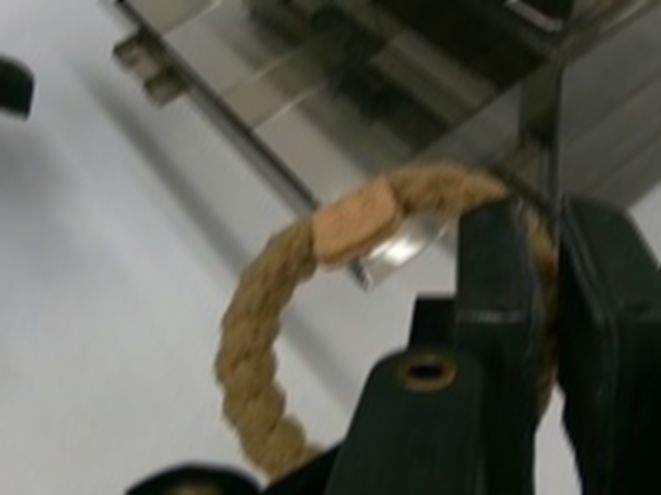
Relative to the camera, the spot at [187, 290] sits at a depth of 0.307 m.
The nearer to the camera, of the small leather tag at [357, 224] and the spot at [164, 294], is the small leather tag at [357, 224].
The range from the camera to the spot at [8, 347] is 0.311 m.
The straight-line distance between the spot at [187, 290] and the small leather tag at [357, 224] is 0.215 m.
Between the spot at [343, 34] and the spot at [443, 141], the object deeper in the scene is the spot at [343, 34].
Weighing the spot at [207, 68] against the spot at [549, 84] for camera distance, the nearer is the spot at [549, 84].
